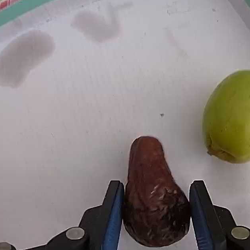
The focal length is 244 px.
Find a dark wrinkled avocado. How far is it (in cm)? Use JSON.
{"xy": [155, 202], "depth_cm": 10.1}
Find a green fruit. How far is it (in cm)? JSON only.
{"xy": [239, 115], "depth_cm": 10.6}
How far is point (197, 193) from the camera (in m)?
0.103
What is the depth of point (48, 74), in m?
0.159
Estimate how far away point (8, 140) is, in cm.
14.6
